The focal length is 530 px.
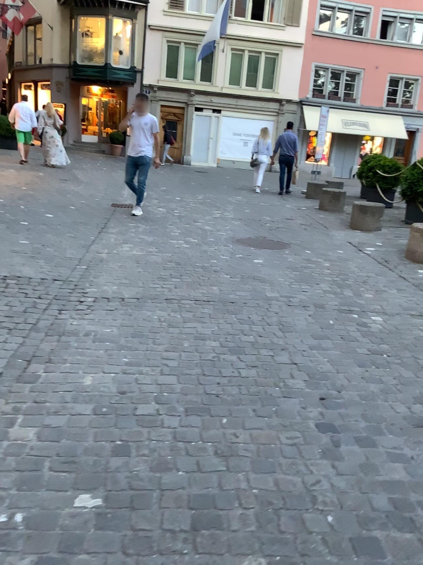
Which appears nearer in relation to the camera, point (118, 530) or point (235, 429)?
point (118, 530)

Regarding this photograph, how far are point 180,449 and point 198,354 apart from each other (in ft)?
3.20

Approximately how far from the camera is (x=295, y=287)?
462cm

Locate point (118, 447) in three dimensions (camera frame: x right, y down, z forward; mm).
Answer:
(-370, 654, 2099)

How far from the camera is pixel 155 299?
4.00 m

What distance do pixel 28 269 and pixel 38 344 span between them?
1.58 m

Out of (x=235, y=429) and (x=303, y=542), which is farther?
(x=235, y=429)

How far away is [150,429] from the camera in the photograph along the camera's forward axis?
2.24m

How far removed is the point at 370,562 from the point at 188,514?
59 centimetres

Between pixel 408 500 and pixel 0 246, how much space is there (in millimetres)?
4174

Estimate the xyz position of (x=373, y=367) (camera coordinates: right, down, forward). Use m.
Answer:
(0.95, 0.50, 3.09)

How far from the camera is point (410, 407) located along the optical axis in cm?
264

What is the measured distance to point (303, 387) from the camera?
108 inches

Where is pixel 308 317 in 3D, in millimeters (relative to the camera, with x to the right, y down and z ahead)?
(710, 254, 3860)

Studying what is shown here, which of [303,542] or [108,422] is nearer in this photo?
[303,542]

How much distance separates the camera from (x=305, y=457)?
6.97 feet

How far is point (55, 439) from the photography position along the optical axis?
2.13m

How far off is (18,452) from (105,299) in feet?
6.40

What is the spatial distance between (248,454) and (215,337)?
4.18ft

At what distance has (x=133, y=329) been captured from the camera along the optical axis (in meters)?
3.38

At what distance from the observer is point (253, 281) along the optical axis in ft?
15.2
